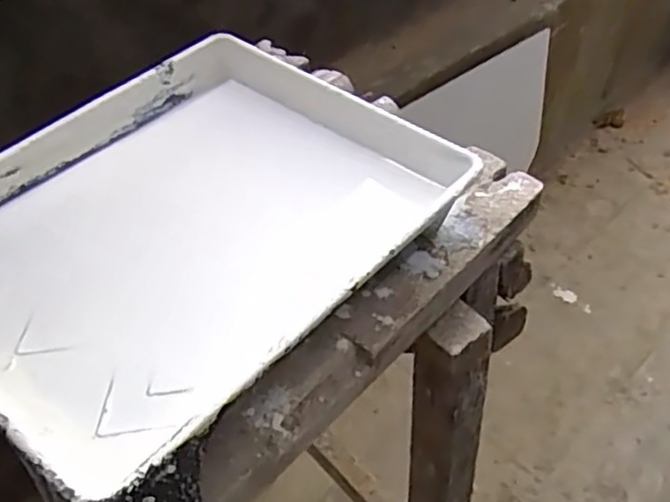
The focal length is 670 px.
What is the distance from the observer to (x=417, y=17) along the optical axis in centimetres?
164.3

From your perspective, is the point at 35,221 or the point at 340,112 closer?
the point at 35,221

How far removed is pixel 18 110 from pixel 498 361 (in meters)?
1.259

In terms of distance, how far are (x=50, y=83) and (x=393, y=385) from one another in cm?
103.0

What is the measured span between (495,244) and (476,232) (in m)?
0.020

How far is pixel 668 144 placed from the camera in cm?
235.4

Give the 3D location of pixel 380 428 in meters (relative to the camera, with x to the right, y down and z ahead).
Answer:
(0.106, 0.419, 1.604)

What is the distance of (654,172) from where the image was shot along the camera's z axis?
227.2cm

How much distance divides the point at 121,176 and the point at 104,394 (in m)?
0.227

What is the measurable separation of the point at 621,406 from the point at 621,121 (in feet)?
3.963

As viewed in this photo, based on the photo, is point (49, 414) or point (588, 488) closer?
point (49, 414)

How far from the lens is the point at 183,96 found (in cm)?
60.3

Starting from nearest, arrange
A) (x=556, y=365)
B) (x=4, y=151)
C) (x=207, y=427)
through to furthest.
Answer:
(x=207, y=427) < (x=4, y=151) < (x=556, y=365)

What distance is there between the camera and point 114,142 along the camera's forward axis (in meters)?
0.566

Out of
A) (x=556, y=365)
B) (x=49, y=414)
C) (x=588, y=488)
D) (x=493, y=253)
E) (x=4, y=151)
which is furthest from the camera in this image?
(x=556, y=365)

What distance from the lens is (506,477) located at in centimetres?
152.9

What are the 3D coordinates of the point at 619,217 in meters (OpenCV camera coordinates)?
(0.875, -0.106, 2.117)

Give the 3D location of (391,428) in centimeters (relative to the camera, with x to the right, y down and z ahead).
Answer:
(13.2, 41.6, 159.4)

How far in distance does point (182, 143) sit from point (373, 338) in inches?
10.00

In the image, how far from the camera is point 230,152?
58.7 cm

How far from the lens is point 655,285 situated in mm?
1926

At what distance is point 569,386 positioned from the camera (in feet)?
5.518
